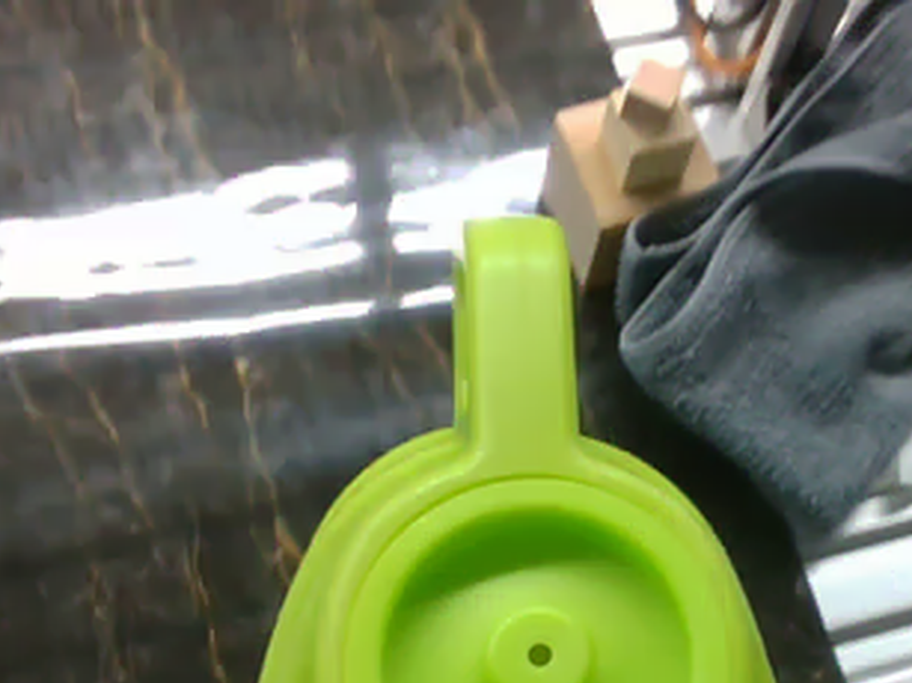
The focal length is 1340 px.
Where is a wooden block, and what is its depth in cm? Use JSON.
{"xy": [595, 206], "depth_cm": 58.1}
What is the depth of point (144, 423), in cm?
58.4
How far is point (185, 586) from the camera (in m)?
0.565
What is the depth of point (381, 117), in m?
0.647
